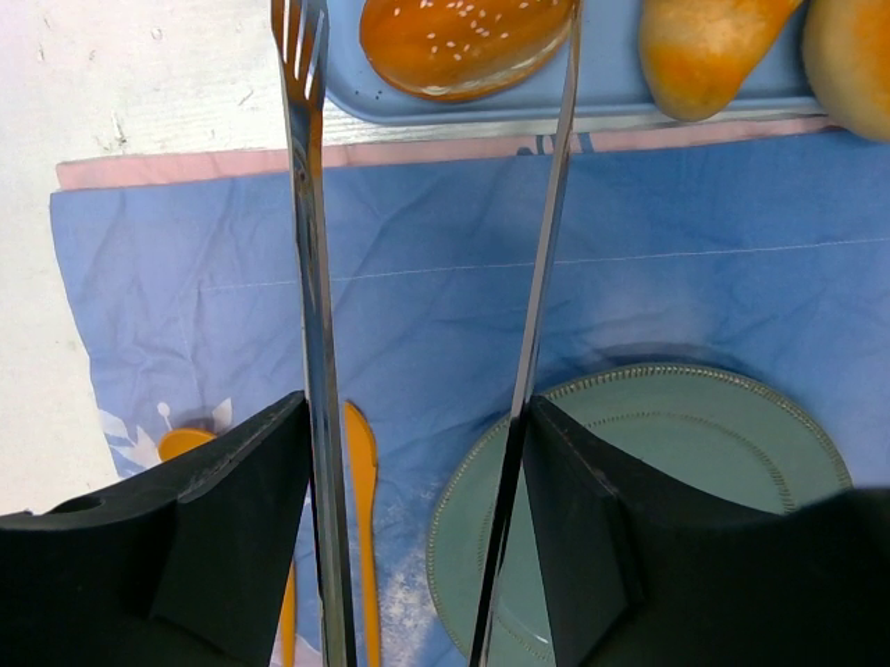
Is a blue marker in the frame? no
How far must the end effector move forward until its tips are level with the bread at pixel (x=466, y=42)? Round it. 12 cm
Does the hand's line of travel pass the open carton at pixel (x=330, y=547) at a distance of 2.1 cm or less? no open carton in view
